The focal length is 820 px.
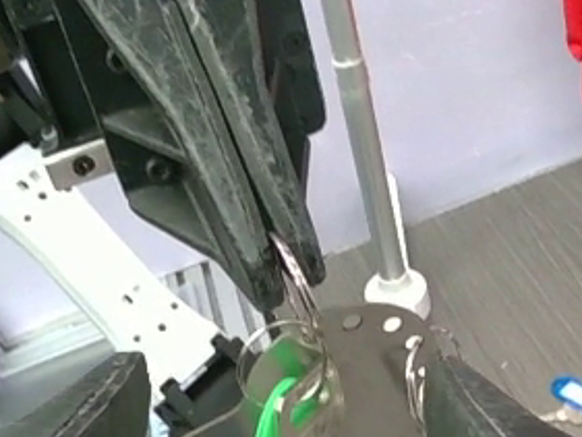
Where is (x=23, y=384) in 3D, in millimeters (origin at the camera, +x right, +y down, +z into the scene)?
(-274, 170, 825)

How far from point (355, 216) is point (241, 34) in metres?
0.720

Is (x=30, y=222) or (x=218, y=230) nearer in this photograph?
(x=218, y=230)

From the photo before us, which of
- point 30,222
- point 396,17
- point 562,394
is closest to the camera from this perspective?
point 30,222

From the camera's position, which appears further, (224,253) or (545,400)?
(545,400)

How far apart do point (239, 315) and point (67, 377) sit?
0.186 m

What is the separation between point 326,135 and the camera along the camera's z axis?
832mm

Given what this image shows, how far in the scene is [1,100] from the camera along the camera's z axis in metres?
0.536

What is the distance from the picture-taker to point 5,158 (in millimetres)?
542

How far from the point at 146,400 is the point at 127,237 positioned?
71.9 cm

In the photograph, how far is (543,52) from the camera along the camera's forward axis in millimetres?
836

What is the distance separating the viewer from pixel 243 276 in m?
0.162

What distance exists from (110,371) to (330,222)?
75.8cm

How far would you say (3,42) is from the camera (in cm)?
33.2

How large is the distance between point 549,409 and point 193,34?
20.97 inches

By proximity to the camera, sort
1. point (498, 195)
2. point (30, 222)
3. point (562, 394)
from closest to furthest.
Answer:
point (30, 222) < point (562, 394) < point (498, 195)

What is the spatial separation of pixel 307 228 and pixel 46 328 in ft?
2.524

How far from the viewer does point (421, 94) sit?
83.7 centimetres

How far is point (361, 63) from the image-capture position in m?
0.602

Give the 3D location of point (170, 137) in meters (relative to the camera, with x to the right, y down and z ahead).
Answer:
(-0.028, -0.019, 0.191)

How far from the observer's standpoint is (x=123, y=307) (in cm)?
53.9

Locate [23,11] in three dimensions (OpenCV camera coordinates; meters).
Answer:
(-0.064, -0.050, 0.199)

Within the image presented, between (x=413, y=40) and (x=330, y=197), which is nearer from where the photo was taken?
(x=413, y=40)
